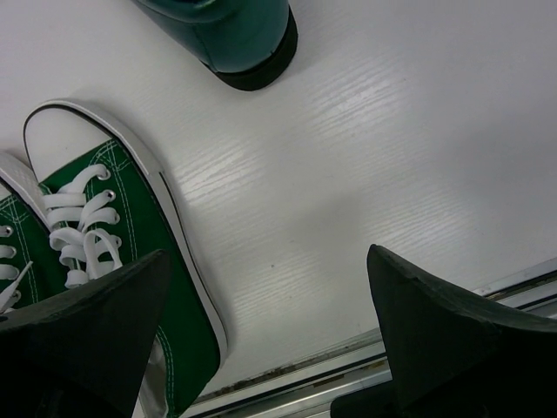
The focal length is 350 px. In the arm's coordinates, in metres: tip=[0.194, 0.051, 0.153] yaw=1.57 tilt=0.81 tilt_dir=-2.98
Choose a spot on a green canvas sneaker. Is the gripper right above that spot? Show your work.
Green canvas sneaker: pixel (110, 205)
Going straight down, the gripper lands at: (301, 222)
Error right in the image ≈ -0.136 m
Error up in the image ≈ 0.018 m
Image right, in the arm's axes = (cos(yaw), sin(yaw)) = (cos(1.57), sin(1.57)) = (0.001, 1.000)
Image up, in the arm's axes = (-sin(yaw), cos(yaw)) = (-1.000, 0.001)
Move = error right × image right + error up × image up = -0.136 × (0.001, 1.000) + 0.018 × (-1.000, 0.001) = (-0.018, -0.136) m
New position = tip + move = (0.194, 0.051) + (-0.018, -0.136) = (0.176, -0.085) m
Distance to move = √((-0.018)² + (-0.136)²) = 0.137 m
Lined up (within 0.02 m)? 0.137 ≥ 0.02, so no
